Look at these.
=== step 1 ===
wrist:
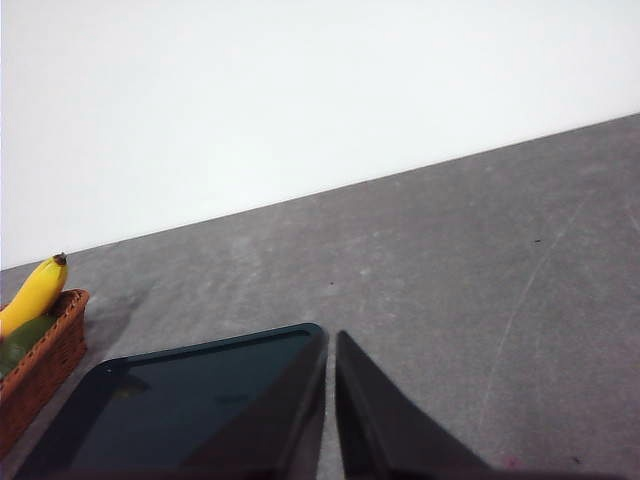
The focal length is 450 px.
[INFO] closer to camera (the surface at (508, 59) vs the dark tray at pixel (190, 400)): the dark tray at pixel (190, 400)
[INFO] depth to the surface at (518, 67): 66cm
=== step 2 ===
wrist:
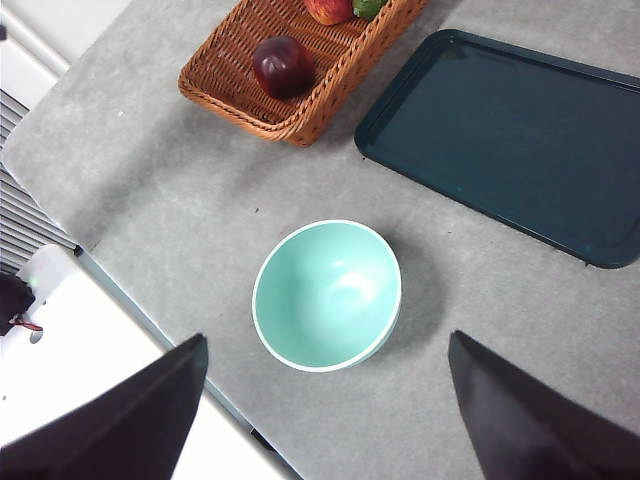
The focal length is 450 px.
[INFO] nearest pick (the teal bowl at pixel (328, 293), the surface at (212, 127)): the teal bowl at pixel (328, 293)
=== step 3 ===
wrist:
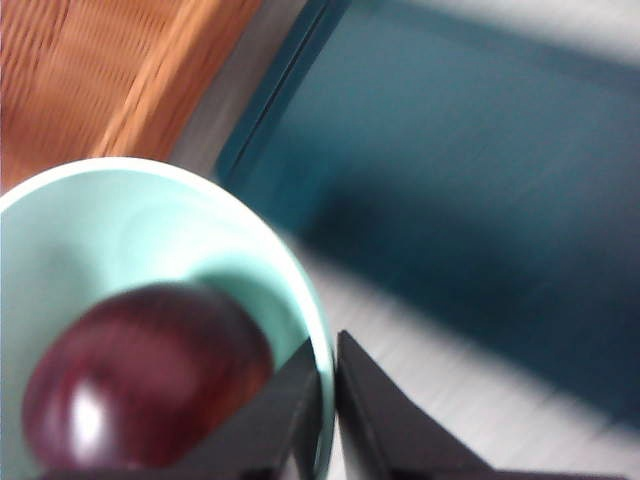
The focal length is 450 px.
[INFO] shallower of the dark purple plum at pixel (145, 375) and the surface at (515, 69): the dark purple plum at pixel (145, 375)
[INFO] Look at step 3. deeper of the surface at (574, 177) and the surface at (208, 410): the surface at (574, 177)
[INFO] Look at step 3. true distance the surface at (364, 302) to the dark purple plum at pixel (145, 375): 14cm
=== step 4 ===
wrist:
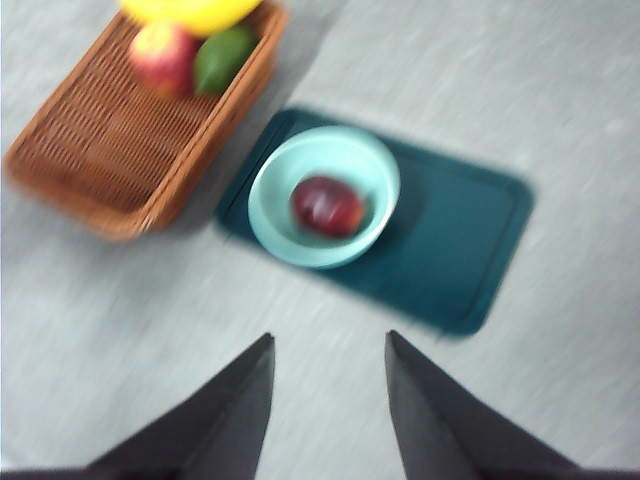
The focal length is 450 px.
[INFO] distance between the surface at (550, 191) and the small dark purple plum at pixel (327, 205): 20cm
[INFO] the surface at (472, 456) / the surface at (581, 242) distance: 36cm
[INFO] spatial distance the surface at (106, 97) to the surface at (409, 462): 51cm
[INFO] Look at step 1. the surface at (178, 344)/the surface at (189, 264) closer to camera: the surface at (178, 344)
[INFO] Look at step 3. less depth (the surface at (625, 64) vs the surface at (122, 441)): the surface at (122, 441)
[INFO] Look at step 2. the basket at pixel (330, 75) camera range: 42cm
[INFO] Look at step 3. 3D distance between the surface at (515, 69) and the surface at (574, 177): 7cm
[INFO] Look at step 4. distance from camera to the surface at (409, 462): 10cm
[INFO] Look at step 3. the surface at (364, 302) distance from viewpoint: 24cm
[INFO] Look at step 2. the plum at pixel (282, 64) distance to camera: 46cm
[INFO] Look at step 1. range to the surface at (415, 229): 57cm
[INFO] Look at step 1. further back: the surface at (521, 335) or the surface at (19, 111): the surface at (19, 111)
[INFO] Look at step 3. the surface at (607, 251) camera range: 21cm
